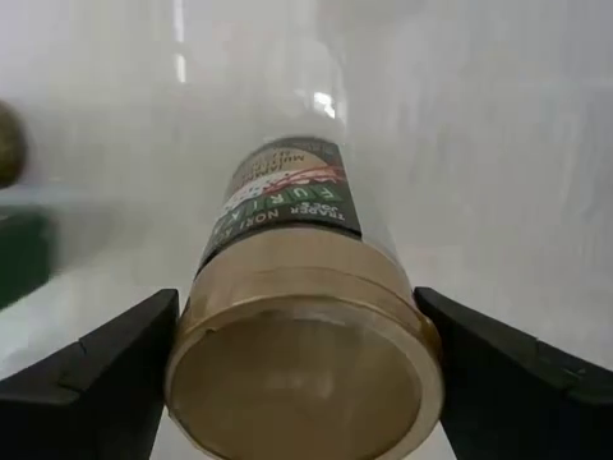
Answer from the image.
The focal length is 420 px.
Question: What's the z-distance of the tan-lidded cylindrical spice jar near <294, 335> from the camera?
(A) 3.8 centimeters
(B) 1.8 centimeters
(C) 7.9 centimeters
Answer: (C)

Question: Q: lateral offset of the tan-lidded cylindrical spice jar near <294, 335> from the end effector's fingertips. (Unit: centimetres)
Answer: 0.3 centimeters to the left

